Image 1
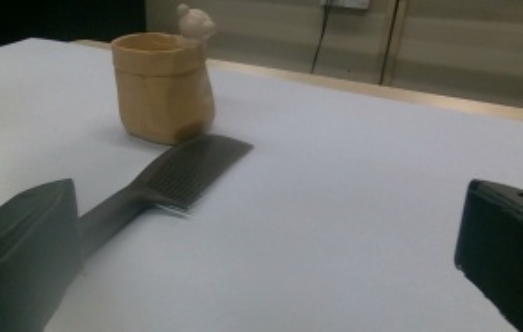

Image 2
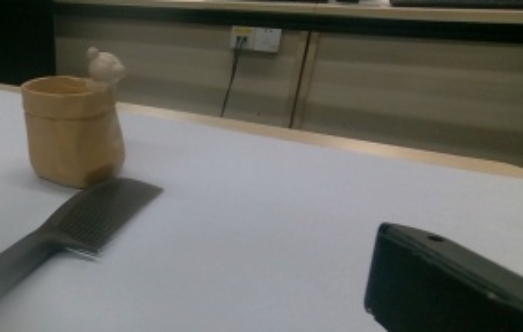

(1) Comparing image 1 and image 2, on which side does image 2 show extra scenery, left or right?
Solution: right
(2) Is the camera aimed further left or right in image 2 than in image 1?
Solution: right
